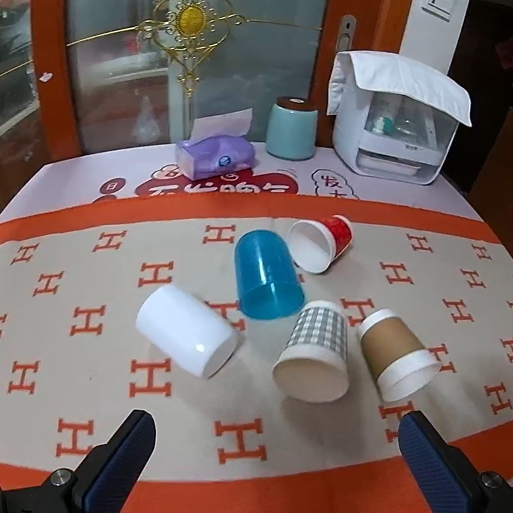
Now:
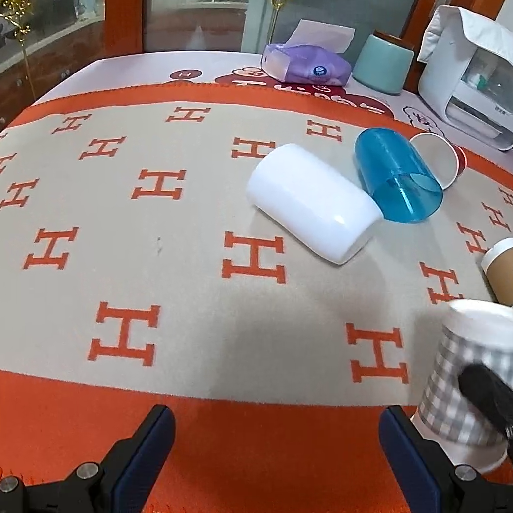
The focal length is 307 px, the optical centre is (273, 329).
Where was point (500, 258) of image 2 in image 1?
[367, 334]
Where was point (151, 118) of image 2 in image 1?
[82, 248]
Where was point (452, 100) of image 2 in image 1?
[360, 151]
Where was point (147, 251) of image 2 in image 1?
[83, 379]
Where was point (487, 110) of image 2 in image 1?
[398, 152]
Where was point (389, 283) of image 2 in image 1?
[254, 381]
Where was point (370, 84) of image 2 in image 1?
[281, 154]
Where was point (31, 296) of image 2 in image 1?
[16, 413]
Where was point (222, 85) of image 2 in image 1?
[140, 197]
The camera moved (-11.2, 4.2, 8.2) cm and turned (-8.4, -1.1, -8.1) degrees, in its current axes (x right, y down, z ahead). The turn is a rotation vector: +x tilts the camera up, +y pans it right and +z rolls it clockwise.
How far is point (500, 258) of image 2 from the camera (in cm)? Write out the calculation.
Match in image 1: (367, 334)
Lens distortion: too large to triangulate
Depth: about 23.2 cm
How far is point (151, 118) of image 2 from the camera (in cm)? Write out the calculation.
Match in image 1: (82, 248)
Lens distortion: too large to triangulate
Depth: about 29.3 cm
